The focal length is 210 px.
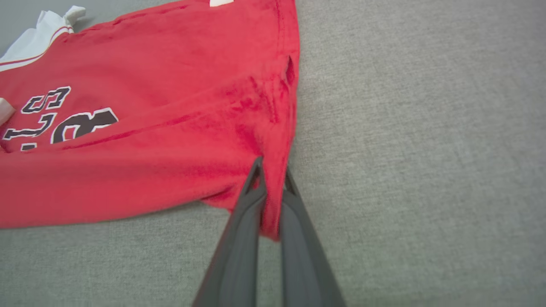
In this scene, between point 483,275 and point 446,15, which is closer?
point 483,275

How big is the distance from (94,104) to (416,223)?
0.814ft

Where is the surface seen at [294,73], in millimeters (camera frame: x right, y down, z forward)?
(15, -54, 145)

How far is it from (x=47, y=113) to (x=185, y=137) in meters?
0.162

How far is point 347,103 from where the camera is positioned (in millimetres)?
133

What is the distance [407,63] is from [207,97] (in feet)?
0.453

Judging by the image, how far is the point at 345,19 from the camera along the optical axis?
164 mm

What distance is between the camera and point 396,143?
0.391 ft

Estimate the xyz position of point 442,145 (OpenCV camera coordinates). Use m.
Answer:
(0.095, -0.003, 0.114)

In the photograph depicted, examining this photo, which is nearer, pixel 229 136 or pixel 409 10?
pixel 229 136

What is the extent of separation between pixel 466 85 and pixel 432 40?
4.2 cm

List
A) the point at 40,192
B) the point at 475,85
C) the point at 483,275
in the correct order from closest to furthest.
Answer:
the point at 483,275, the point at 475,85, the point at 40,192

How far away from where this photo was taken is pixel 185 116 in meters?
0.146

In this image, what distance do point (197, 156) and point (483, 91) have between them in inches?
7.09

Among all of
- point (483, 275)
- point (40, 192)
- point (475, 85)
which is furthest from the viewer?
point (40, 192)

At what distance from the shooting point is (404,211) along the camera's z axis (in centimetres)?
10.6

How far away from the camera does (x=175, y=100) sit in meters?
0.158

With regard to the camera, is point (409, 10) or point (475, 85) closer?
point (475, 85)

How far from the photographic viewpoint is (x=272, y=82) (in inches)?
5.38

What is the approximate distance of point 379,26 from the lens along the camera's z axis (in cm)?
15.6

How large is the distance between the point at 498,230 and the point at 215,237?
5.78 inches

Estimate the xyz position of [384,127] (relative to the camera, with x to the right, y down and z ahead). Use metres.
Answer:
(0.067, -0.014, 0.124)

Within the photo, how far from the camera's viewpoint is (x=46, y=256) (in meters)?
0.140
